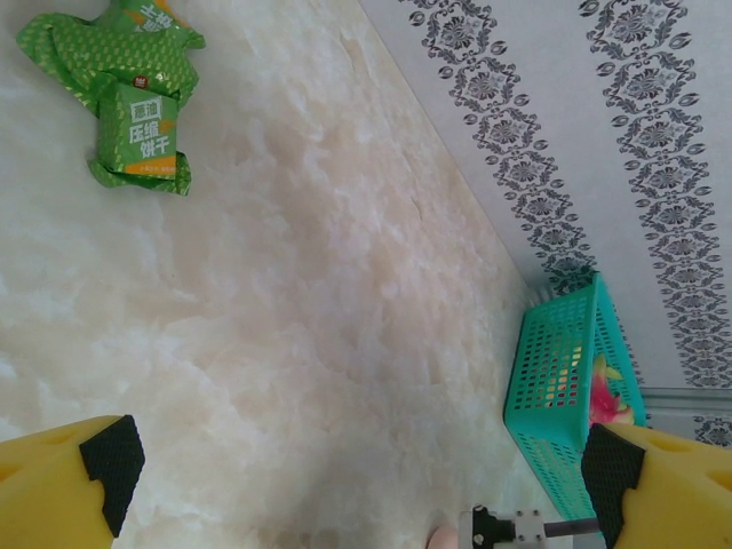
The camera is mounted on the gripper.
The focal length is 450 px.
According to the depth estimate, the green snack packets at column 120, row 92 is 20.8 cm from the camera.
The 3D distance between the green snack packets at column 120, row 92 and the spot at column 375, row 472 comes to 30.6 cm.
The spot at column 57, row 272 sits 19.9 cm from the camera.
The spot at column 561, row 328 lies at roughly 58.4 cm from the camera.
